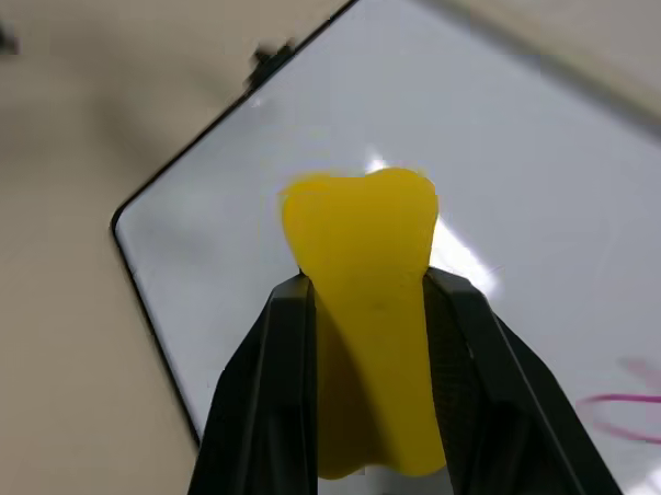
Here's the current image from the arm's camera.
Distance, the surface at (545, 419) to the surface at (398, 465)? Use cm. 4.1 cm.
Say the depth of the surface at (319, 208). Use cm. 9.9 cm.
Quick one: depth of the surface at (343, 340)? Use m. 0.095 m.
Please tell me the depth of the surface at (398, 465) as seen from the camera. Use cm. 9.2 cm.
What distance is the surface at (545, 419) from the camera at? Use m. 0.062 m.
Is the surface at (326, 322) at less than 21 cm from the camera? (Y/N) Y.
